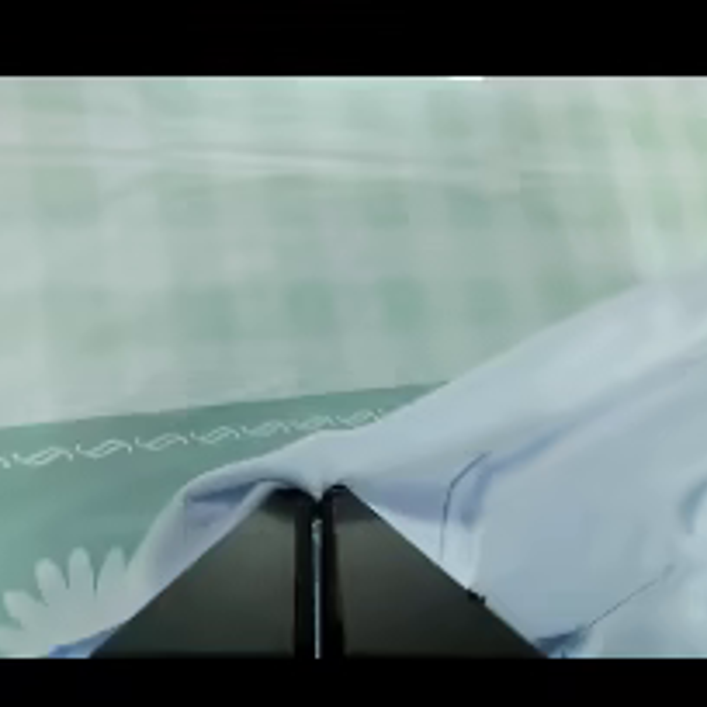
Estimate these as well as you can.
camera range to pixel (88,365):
48 centimeters
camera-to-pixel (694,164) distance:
81 centimeters
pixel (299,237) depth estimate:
57 centimeters
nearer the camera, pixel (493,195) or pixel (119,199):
pixel (119,199)
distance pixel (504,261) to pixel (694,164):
28 centimeters
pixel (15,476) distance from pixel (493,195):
42 centimeters
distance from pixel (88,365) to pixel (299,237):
17 centimeters
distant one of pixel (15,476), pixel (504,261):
pixel (504,261)
